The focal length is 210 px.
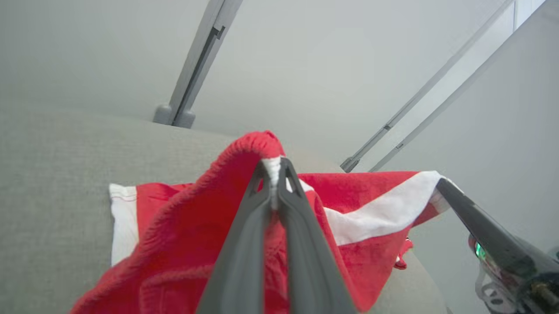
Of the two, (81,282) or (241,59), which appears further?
(241,59)

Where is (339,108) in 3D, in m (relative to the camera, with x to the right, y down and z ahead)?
(0.264, -0.183, 0.927)

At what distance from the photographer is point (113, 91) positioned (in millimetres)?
524

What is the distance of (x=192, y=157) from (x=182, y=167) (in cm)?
3.0

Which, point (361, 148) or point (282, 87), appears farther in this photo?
point (361, 148)

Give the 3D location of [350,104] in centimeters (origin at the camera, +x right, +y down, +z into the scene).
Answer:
(31.3, -20.2, 93.6)

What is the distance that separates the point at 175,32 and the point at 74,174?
0.42m

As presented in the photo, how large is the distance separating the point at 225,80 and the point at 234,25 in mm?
150

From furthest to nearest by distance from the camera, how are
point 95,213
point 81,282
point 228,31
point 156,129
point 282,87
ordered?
point 282,87, point 228,31, point 156,129, point 95,213, point 81,282

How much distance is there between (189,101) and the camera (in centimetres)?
63.1

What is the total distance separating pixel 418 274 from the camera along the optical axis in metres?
0.44

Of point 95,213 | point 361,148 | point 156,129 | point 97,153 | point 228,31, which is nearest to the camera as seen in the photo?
point 95,213

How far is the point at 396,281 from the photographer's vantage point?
0.38 metres

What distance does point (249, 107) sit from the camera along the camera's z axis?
2.427ft

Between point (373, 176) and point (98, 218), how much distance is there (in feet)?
0.85

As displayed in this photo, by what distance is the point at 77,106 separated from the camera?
1.664ft

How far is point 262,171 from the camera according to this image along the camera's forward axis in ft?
0.31

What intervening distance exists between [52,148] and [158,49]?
1.247 feet

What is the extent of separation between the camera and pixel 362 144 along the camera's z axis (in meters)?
1.22

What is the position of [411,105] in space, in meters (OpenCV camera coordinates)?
(0.662, -0.224, 1.057)

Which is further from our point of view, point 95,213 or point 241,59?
point 241,59

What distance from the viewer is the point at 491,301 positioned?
0.501 ft

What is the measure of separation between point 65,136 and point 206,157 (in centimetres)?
16.7
